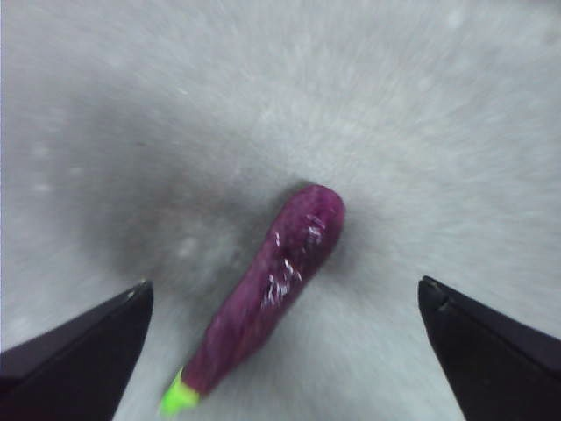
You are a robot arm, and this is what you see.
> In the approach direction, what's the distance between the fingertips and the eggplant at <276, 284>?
I'd say 96 mm.
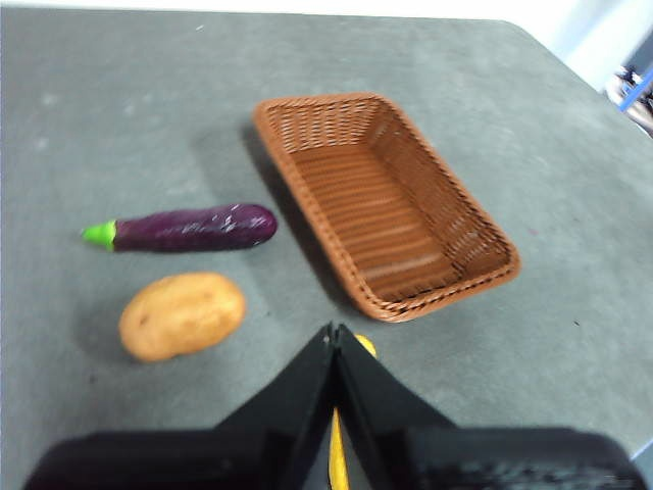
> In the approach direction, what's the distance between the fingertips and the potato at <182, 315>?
I'd say 188 mm.
